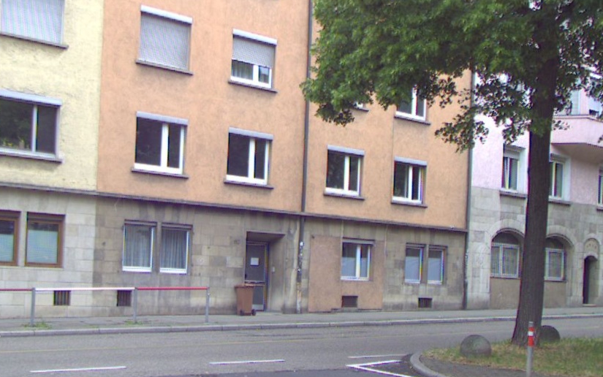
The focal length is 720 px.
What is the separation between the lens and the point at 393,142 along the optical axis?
2649 cm

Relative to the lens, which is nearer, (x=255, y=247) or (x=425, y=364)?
(x=425, y=364)

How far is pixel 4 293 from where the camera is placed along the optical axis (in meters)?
17.2

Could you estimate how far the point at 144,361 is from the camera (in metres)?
10.4

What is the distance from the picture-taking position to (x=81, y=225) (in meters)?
18.7

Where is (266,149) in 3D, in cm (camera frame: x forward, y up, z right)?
(2296, 117, -114)

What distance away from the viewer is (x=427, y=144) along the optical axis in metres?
27.6

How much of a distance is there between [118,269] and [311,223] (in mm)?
7051

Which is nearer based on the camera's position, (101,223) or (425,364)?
(425,364)

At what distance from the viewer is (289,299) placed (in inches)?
908

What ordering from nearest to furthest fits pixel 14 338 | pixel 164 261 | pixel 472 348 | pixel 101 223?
pixel 472 348 < pixel 14 338 < pixel 101 223 < pixel 164 261

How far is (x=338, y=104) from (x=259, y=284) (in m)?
11.5

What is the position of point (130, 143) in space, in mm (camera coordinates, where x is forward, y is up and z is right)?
(19821, 1220, -4779)

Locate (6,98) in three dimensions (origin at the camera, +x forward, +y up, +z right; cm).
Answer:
(2026, 255, -856)

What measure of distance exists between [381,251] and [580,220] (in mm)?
12447

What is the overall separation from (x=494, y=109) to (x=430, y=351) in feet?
13.6

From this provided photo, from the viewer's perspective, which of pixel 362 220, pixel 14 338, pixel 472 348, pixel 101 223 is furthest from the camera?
pixel 362 220

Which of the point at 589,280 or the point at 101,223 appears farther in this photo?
the point at 589,280

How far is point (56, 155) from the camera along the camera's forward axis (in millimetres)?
18302

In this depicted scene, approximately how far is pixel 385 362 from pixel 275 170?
11881mm

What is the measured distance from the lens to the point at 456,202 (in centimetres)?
2845

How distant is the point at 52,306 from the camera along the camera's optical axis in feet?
58.9

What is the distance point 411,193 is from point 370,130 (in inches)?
217
